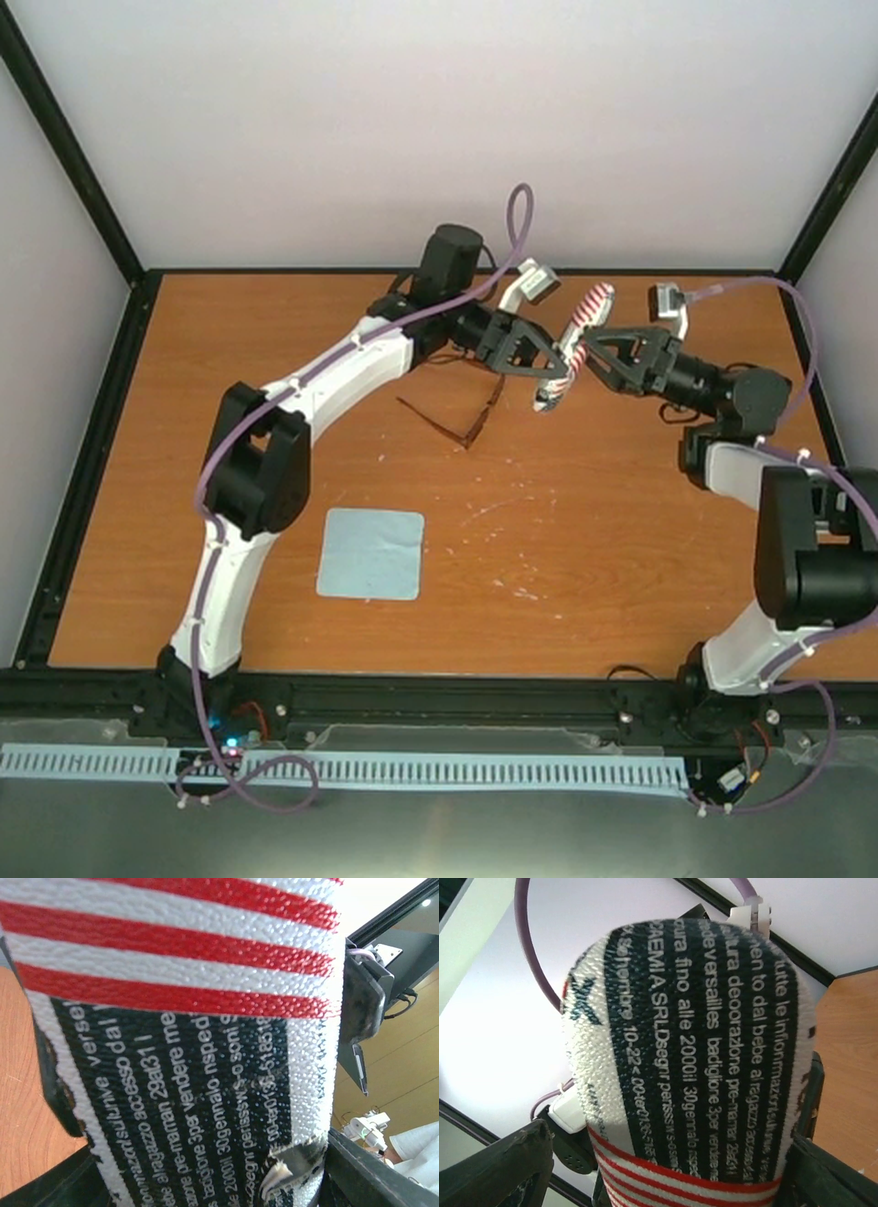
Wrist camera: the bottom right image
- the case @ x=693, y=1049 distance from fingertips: 0.050 meters
